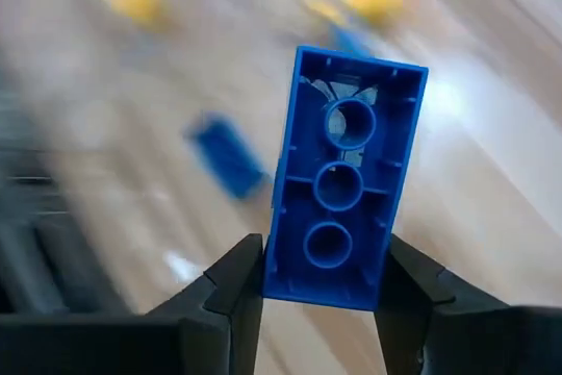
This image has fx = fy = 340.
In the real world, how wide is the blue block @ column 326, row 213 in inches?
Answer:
approx. 1.1 inches
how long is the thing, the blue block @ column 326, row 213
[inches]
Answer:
approx. 2.3 inches
